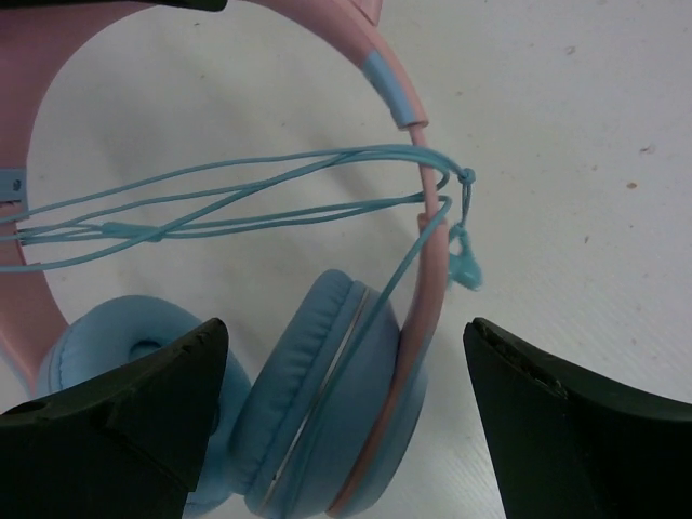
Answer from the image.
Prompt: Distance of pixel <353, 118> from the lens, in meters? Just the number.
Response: 0.309

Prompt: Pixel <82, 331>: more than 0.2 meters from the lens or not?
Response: Nope.

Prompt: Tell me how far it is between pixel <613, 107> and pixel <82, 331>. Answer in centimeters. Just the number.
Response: 32.8

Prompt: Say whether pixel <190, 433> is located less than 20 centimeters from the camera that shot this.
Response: Yep.

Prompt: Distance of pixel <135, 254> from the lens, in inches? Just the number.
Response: 12.2

